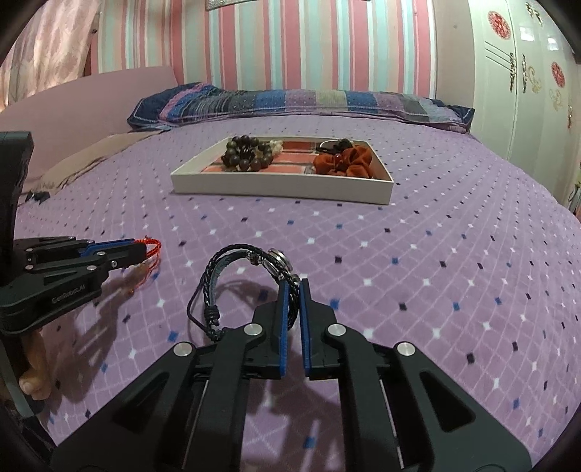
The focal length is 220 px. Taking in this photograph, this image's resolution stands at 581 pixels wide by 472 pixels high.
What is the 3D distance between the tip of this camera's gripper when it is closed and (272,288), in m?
0.04

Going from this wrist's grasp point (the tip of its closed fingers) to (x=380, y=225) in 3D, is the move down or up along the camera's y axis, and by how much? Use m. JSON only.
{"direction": "up", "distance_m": 0.043}

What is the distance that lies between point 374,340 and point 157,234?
0.25m

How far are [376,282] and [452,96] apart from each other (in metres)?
1.69

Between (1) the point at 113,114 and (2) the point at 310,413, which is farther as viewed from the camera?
(1) the point at 113,114

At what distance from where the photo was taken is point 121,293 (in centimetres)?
16.1

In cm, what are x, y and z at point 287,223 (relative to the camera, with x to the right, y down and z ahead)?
(-0.3, -0.8, 24.5)

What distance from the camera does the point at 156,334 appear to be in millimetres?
133

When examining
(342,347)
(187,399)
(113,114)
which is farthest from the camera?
(113,114)

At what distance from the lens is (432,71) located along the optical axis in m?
1.19

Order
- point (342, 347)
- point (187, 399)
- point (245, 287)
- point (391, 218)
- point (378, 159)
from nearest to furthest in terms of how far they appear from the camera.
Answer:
point (187, 399)
point (342, 347)
point (245, 287)
point (391, 218)
point (378, 159)

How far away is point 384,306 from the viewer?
151 millimetres

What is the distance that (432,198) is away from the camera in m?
0.30

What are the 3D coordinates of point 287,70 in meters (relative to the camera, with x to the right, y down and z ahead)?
(-0.018, -1.271, 1.445)

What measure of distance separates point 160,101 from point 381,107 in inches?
56.62

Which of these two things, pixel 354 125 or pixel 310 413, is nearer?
pixel 310 413

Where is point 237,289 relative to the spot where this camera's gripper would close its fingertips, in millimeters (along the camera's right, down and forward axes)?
(-43, 9, 41)

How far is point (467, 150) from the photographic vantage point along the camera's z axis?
59.2 cm

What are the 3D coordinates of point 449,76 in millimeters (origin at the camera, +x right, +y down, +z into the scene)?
(1155, -1127, 1017)

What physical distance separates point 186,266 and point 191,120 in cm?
126.3

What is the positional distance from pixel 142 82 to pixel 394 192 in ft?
6.26

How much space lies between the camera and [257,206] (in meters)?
0.28

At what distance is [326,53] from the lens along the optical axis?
1.32m

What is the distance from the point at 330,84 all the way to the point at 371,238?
1716 mm

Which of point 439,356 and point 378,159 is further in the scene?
point 378,159

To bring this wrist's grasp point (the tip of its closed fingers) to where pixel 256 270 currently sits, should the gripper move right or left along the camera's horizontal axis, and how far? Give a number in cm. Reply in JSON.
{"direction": "left", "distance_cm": 2.9}

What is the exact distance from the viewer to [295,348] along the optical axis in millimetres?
130
